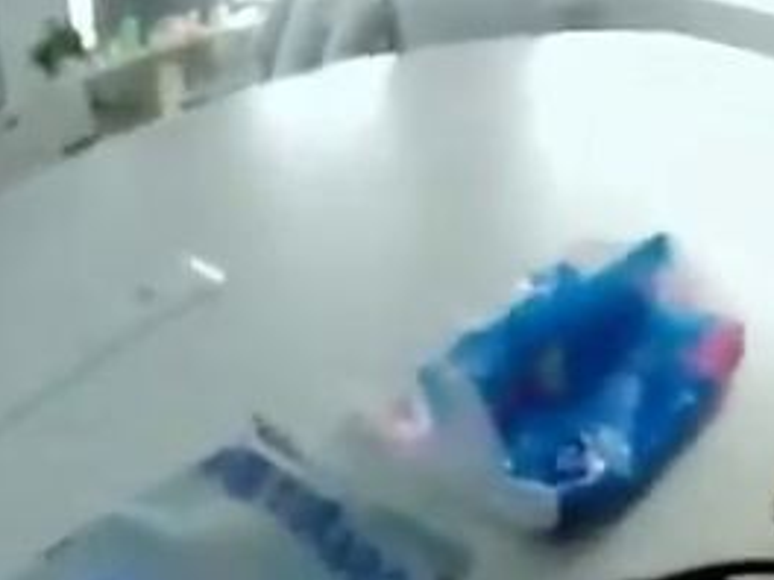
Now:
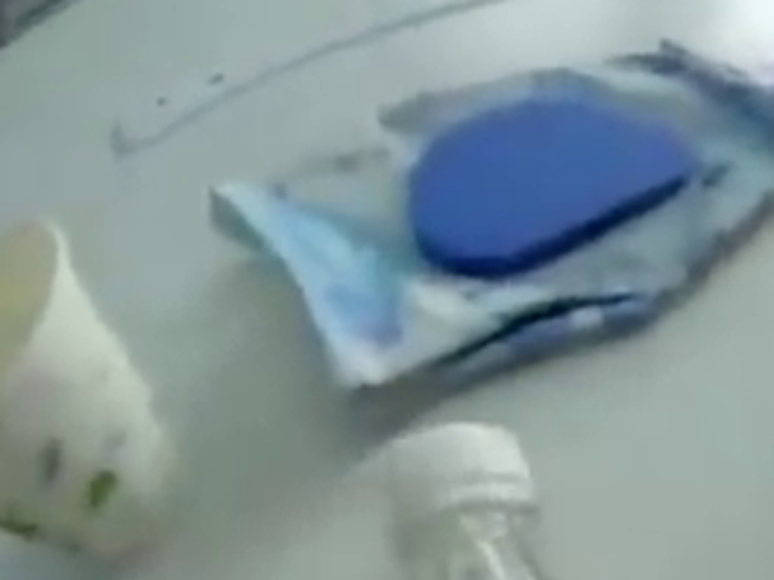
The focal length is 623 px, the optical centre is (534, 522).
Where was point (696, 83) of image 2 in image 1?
[281, 504]
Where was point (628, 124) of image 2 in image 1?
out of view
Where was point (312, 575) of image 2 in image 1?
out of view
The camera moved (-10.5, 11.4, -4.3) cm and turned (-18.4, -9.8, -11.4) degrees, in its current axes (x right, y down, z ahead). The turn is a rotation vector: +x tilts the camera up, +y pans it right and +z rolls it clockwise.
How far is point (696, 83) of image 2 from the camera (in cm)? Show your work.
In image 1: (281, 504)
Lens distortion: too large to triangulate
Estimated depth ≈ 20.9 cm
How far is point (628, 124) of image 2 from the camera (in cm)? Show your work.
In image 1: out of view, so can't triangulate
Estimated depth ≈ 20.0 cm
